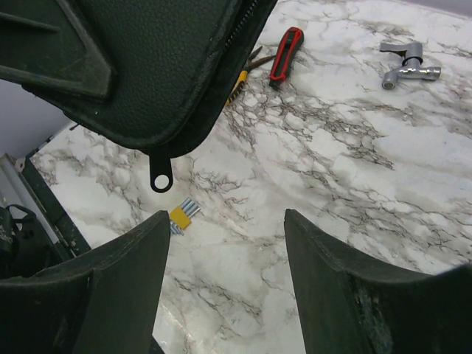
Is the fingertip distance to the zipper shorter than 200 mm? Answer yes or no.
Yes

